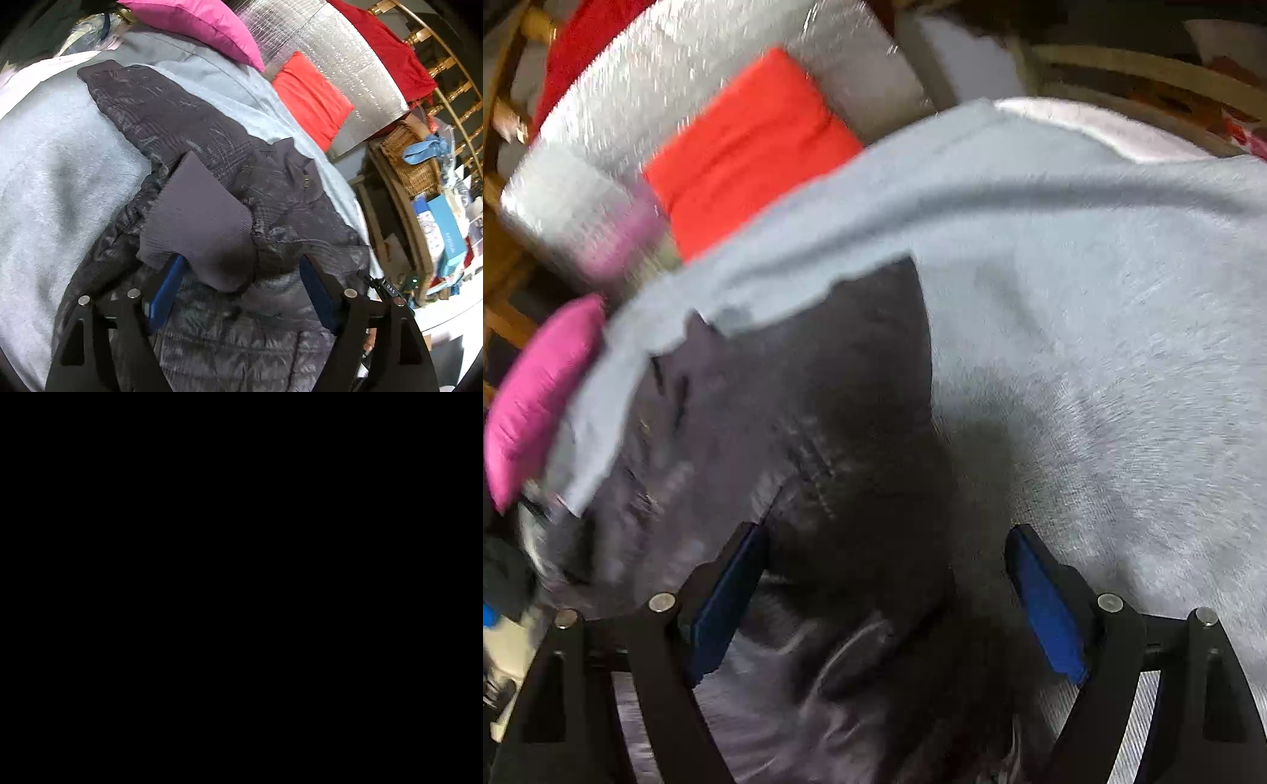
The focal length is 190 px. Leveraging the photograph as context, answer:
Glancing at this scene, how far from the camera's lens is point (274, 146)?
0.355 metres

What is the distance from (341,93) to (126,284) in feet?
3.427

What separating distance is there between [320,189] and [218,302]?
1.152ft

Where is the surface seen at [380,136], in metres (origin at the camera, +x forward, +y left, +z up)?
(0.782, -0.806, 0.404)

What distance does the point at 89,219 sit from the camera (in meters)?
0.123

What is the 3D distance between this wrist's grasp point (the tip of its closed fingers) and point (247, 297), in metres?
0.067

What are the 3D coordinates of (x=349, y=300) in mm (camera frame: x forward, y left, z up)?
(65, -48, -41)

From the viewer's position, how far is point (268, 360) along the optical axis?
0.477 feet

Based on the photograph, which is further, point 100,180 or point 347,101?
point 347,101

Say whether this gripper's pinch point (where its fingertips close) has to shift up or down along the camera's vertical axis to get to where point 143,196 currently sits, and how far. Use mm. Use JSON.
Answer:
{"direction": "up", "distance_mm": 44}

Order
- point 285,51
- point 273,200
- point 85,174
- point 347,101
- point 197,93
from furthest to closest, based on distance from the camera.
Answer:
point 347,101 → point 285,51 → point 197,93 → point 273,200 → point 85,174

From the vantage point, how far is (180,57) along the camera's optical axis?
0.320 metres

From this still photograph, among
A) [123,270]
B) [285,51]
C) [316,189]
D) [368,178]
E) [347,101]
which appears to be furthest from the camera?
[368,178]

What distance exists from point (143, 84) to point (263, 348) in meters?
0.340

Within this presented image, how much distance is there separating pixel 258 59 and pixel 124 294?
52.3 centimetres

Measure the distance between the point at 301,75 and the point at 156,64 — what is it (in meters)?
0.623

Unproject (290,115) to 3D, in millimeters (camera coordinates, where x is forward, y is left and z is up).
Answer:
(554, -167, 307)

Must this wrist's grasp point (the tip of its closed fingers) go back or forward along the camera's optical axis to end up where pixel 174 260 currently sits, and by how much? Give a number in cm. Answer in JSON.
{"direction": "back", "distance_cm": 3.1}

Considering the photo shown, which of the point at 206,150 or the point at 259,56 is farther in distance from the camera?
the point at 259,56

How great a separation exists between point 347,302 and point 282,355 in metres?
0.156

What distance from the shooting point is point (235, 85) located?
0.396m

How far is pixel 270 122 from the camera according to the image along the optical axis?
44.4cm

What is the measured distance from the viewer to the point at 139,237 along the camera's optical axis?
0.425 feet

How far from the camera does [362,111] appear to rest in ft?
2.423

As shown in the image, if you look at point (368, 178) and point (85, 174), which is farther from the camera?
point (368, 178)

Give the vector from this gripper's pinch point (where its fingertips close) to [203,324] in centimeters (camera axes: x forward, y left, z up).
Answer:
(0.7, 3.2, -6.8)

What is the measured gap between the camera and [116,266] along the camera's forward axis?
108 millimetres
